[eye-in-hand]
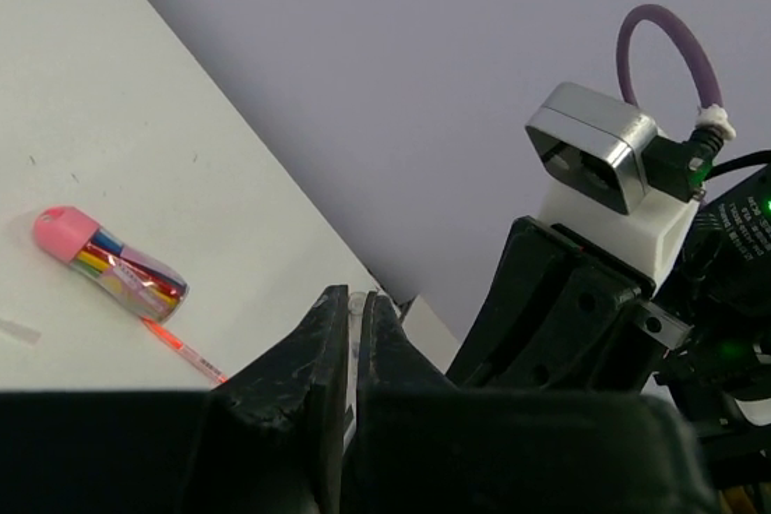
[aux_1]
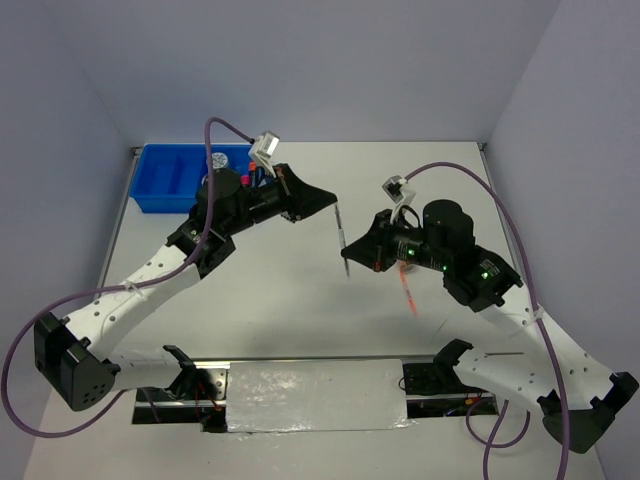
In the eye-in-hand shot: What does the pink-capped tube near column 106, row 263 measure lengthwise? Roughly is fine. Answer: ~13 cm
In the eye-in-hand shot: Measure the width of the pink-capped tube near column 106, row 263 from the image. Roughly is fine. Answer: ~4 cm
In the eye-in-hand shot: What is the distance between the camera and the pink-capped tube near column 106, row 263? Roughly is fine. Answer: ~46 cm
